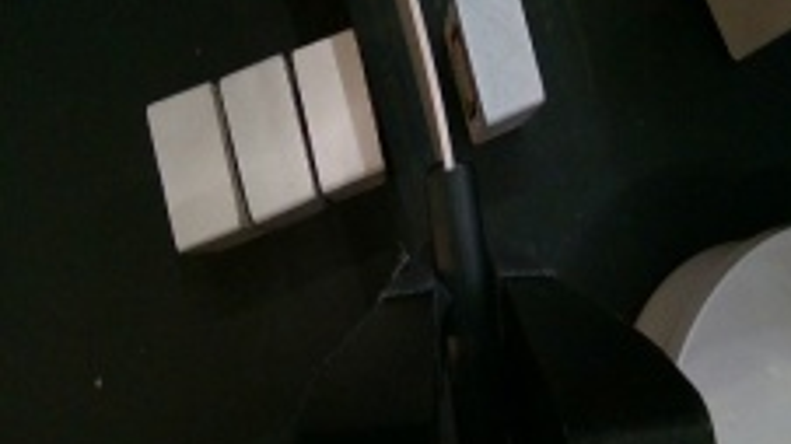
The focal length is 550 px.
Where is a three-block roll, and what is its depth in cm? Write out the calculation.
Position in the image: (260, 148)
Opposite edges: (162, 182), (369, 107)
Size in the image = √((369 − 162)² + (182 − 107)²) = 220 px
Real size ≈ 7.2 cm
Depth = focal length × real size ÷ size in the image = 550 × 7.2 ÷ 220 = 18.0 cm
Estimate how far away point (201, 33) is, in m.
0.226
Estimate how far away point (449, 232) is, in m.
0.114
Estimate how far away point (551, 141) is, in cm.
23.7
